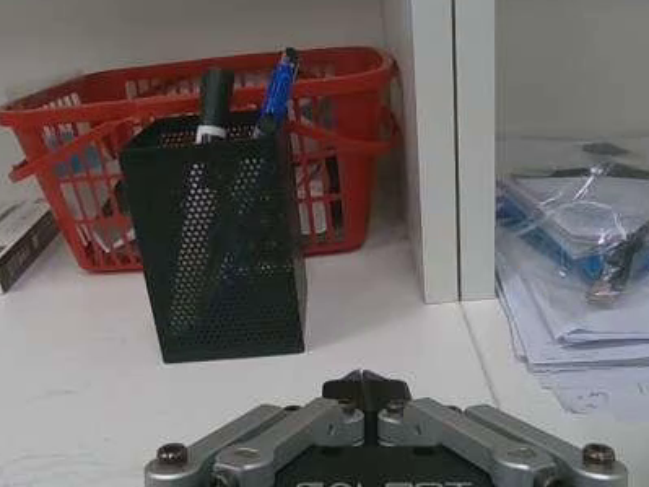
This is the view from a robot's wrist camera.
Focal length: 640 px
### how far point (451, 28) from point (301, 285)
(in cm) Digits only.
14.6

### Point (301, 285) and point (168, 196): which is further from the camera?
point (301, 285)

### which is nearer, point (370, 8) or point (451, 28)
point (451, 28)

